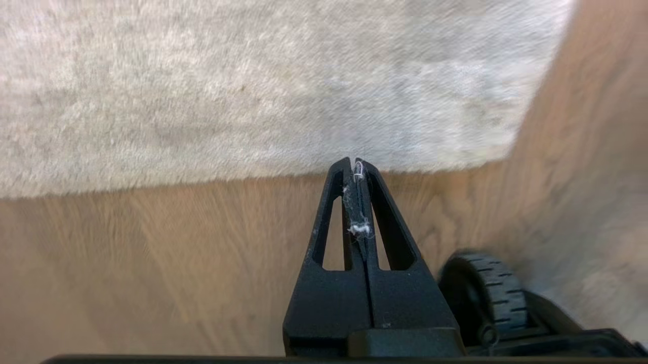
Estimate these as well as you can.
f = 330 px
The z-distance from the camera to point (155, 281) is 48.6cm.
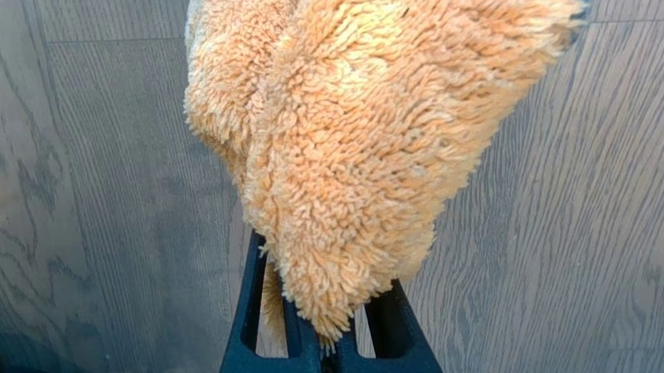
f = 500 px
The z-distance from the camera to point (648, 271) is 50.6cm.
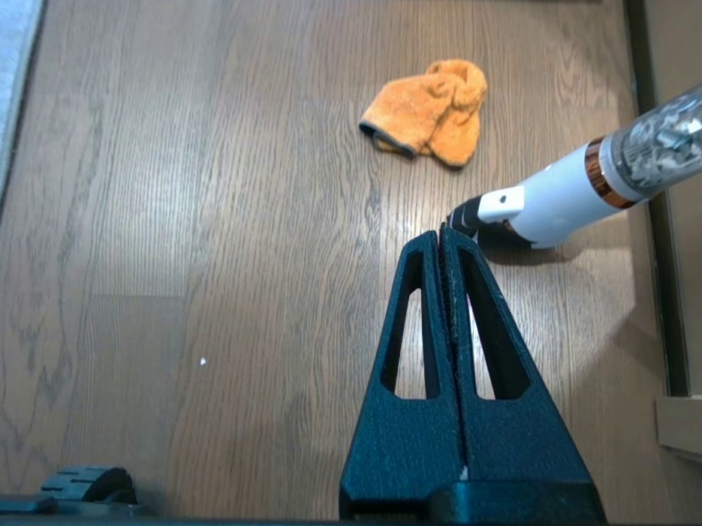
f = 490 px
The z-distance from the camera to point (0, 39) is 76.9cm.
